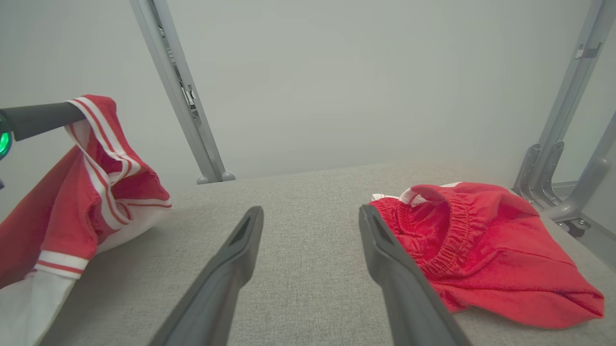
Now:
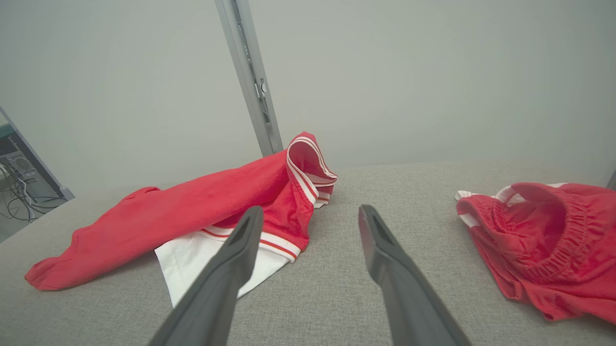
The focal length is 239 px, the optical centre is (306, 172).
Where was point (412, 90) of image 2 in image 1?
[342, 97]
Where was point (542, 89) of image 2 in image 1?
[454, 94]
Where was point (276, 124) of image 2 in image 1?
[210, 132]
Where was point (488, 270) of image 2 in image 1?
hidden
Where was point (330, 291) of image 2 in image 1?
[240, 311]
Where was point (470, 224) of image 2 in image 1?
hidden
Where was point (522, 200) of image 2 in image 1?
[424, 200]
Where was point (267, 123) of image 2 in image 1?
[200, 131]
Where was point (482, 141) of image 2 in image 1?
[407, 142]
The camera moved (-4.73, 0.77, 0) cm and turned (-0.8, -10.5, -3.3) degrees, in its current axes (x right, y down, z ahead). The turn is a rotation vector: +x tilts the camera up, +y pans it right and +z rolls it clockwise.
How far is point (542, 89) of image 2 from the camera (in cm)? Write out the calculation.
Match in image 1: (454, 94)
Lens distortion: too large to triangulate
Depth by eye ≈ 53.1 cm
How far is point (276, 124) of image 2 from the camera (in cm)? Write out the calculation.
Match in image 1: (210, 132)
Lens distortion: small
Without the rotation = (210, 132) rotated by (0.8, 10.5, 3.3) degrees = (260, 127)
Disparity in x = 260 - 276 = -16 px
Pixels from centre = 260 - 306 = -46 px
Depth = (focal length * move right - pixels from centre * move ahead) / disparity = (239 * (-4.73) - (-46) * 0) / (-16) = (-1130.47 - 0) / (-16) = -1130.47 / (-16) = 70.7 cm
